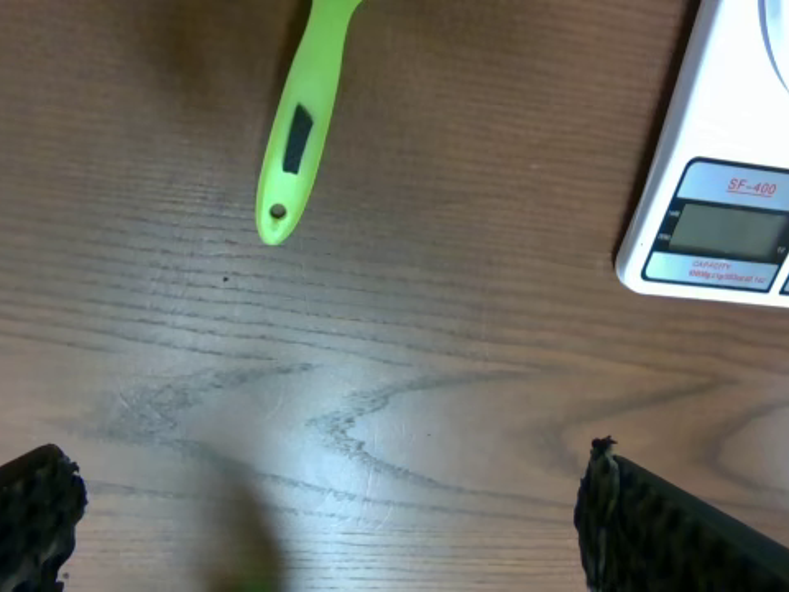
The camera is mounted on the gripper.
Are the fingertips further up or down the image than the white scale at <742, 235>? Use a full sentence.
In the image, the fingertips appear further down.
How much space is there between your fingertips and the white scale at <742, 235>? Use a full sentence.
The white scale at <742, 235> is located 23.1 centimetres from the end effector's fingertips.
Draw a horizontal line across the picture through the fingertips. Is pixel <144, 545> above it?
No.
